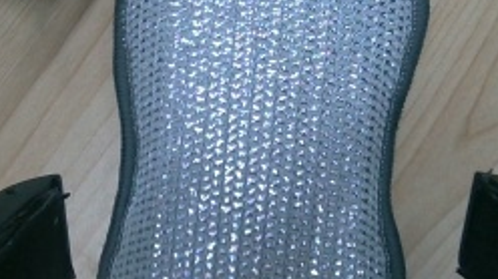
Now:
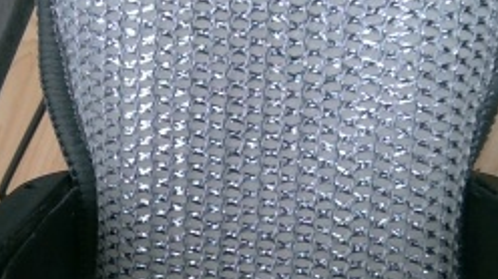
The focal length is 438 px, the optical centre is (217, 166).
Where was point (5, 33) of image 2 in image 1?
out of view
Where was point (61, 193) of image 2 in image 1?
on the gripper
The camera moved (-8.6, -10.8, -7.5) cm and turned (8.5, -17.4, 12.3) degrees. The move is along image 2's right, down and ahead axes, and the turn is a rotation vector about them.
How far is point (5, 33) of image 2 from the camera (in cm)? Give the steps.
Match in image 1: out of view, so can't triangulate
Depth ≈ 124.4 cm
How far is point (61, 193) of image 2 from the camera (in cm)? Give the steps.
Match in image 1: it moves with the camera, so can't triangulate
Depth ≈ 8.1 cm
